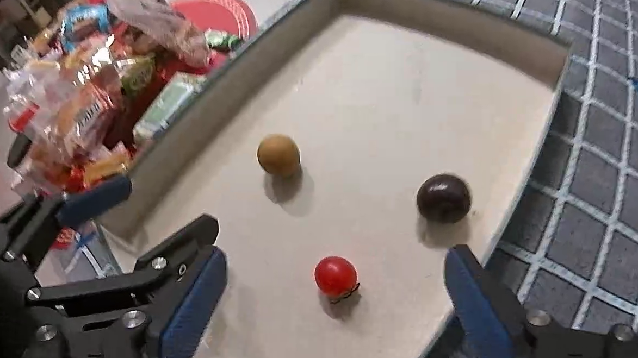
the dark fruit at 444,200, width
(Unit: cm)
The estimated width of the dark fruit at 444,200 is 3 cm.

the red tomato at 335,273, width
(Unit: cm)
The estimated width of the red tomato at 335,273 is 2 cm.

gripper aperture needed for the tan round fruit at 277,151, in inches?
From the image, the width of the tan round fruit at 277,151 is estimated at 1 in.

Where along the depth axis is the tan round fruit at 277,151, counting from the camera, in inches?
From the lens, the tan round fruit at 277,151 is about 7 in away.

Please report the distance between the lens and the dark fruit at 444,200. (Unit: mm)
From where the picture was taken, the dark fruit at 444,200 is about 155 mm away.

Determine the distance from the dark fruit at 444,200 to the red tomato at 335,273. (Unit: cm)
The actual distance between the dark fruit at 444,200 and the red tomato at 335,273 is close to 6 cm.

